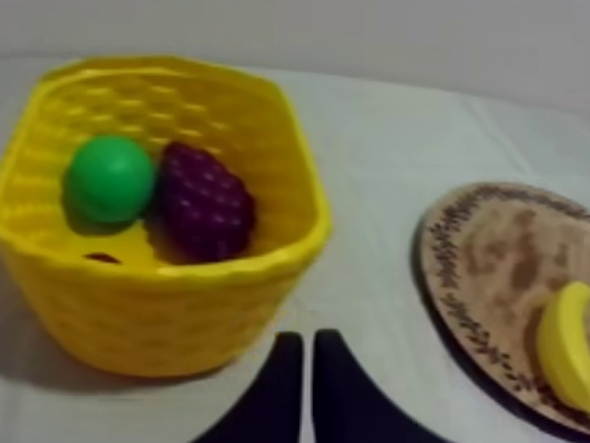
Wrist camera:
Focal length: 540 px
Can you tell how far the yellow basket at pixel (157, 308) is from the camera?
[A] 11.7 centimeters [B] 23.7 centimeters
[B]
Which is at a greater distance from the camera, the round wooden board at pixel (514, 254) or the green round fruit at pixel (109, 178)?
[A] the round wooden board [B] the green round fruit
[A]
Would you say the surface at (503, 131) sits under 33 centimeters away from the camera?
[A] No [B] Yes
[A]
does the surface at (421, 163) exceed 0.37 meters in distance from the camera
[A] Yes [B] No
[A]
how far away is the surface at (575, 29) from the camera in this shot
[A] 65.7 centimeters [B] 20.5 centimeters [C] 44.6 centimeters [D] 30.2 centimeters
[A]
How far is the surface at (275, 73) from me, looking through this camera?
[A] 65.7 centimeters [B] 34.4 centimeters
[A]
